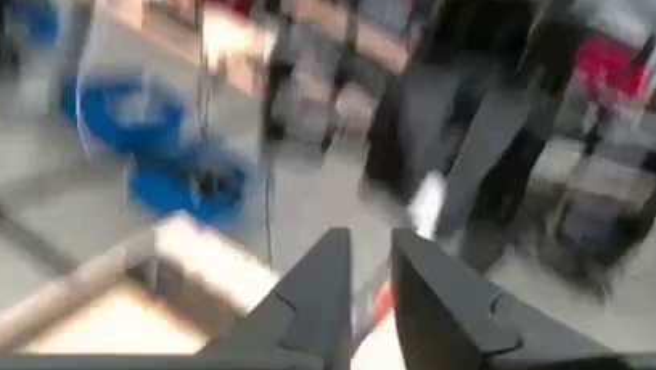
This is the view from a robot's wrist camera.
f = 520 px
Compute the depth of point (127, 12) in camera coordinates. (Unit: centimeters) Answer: It's 203.1 centimeters away.
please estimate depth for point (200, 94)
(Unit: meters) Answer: Approximately 3.574 meters.
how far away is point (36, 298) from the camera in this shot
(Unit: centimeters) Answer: I'd estimate 167.9 centimeters.
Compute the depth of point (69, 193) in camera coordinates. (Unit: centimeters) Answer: 220.3 centimeters from the camera.
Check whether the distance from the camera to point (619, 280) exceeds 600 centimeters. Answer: No
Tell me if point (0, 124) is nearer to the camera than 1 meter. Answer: No
